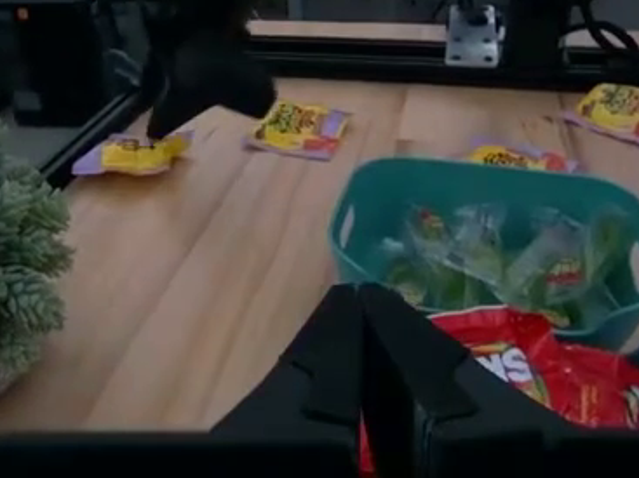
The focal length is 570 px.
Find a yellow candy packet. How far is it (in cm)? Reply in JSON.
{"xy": [131, 155], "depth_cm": 43.8}
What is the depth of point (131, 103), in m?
0.536
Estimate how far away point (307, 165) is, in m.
0.451
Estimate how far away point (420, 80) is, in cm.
56.6
